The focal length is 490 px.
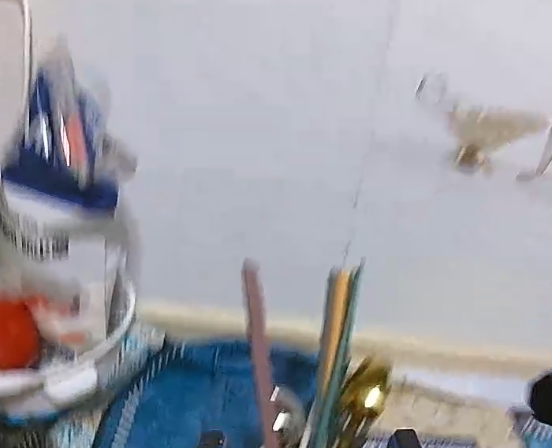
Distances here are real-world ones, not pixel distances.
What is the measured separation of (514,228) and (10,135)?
533mm

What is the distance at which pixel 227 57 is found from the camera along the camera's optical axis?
416 mm

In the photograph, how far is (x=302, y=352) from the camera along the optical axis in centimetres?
51.7

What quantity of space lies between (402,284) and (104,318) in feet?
1.001

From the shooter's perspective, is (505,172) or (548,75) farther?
(505,172)

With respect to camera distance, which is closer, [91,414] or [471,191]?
[91,414]

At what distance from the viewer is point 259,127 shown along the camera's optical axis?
0.443m

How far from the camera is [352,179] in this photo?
459 millimetres

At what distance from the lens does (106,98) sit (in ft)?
1.428

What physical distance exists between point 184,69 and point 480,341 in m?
0.442

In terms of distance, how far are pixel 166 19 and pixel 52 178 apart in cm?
18.0

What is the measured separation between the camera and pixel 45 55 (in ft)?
1.364

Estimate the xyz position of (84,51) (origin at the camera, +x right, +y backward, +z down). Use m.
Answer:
(-0.179, -0.416, -0.170)

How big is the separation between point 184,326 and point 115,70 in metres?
0.284

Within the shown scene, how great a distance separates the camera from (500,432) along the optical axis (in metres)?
0.460

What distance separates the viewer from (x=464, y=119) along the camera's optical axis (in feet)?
1.387

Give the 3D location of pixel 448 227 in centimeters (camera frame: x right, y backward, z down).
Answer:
(17.3, -47.1, -0.1)

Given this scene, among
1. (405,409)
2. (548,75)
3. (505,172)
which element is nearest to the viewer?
(548,75)

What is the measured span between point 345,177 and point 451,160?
10.4cm

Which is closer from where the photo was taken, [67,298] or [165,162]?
[67,298]

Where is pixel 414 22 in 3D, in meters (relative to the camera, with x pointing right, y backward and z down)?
(0.115, -0.389, -0.182)

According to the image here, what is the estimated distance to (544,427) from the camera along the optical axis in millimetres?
468

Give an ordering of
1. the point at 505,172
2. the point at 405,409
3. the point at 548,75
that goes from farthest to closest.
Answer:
the point at 405,409
the point at 505,172
the point at 548,75
